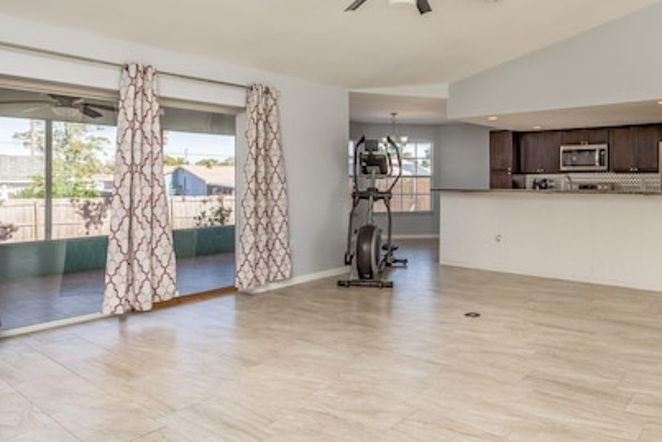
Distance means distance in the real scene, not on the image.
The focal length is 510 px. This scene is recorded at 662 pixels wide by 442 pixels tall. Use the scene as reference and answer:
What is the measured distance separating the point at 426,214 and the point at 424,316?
6037mm

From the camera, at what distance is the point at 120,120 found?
4622 mm

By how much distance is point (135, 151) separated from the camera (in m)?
4.71

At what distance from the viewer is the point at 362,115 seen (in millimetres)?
9251

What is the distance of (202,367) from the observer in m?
3.61

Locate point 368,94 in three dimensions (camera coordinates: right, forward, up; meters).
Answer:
(0.53, 6.86, 1.73)

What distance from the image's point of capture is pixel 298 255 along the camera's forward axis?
6.30 metres

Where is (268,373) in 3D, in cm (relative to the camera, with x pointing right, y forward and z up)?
(-37, 343, -95)

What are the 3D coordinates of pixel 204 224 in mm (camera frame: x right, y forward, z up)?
(-1315, 5753, -14)

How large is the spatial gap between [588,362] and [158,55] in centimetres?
445

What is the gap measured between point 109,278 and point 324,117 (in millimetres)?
3086

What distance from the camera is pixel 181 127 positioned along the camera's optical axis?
5.42 meters

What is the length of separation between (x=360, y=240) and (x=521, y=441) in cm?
369

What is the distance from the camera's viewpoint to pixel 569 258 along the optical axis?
5.89m

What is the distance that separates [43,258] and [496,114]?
5018mm

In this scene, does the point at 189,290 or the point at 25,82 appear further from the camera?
the point at 189,290

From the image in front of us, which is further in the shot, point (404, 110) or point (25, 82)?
point (404, 110)

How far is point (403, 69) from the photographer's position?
238 inches

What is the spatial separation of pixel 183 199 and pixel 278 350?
7.48 ft

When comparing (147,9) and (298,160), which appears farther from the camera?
(298,160)

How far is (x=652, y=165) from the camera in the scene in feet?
22.7

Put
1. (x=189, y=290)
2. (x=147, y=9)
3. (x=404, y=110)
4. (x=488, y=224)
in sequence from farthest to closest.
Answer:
(x=404, y=110) → (x=488, y=224) → (x=189, y=290) → (x=147, y=9)

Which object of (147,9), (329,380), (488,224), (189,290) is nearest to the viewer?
(329,380)
